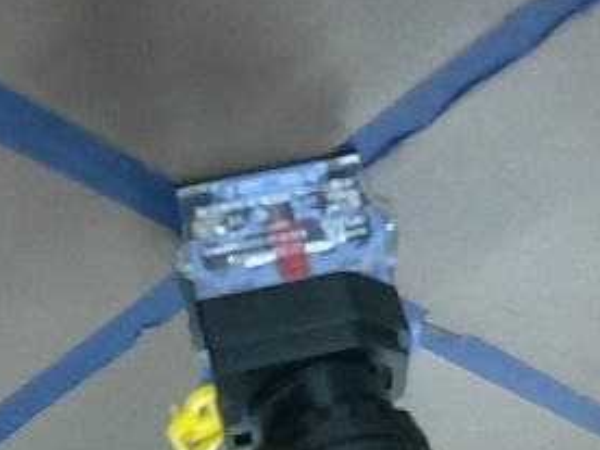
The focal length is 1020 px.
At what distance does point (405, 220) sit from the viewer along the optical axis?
211mm

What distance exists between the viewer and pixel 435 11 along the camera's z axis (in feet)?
0.55

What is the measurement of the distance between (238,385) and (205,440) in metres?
0.06

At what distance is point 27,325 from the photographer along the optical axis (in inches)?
8.32

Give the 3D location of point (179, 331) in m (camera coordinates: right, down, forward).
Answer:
(-0.027, 0.024, 0.225)

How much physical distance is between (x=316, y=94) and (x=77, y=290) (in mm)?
67

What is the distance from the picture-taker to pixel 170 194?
0.19 metres

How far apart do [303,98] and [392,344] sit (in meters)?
0.04

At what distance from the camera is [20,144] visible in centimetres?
17.2

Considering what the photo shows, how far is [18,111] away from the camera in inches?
6.55

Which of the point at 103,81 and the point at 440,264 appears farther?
the point at 440,264

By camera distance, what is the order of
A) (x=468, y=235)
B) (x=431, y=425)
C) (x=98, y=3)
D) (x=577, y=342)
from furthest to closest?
(x=431, y=425)
(x=577, y=342)
(x=468, y=235)
(x=98, y=3)

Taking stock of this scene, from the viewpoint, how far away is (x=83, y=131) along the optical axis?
0.17m

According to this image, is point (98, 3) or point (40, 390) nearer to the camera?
point (98, 3)

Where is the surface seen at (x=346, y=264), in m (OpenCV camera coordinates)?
(0.008, 0.007, 0.184)

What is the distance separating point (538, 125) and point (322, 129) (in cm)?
4.3

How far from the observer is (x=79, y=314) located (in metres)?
0.21

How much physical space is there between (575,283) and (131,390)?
109 millimetres

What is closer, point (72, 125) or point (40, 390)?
point (72, 125)

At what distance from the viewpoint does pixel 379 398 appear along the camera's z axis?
17.1 cm

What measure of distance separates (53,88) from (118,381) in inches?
3.67

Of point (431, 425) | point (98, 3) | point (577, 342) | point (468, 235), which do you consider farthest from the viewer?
point (431, 425)

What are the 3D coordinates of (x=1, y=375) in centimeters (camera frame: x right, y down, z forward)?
(-6.7, 3.3, 22.4)
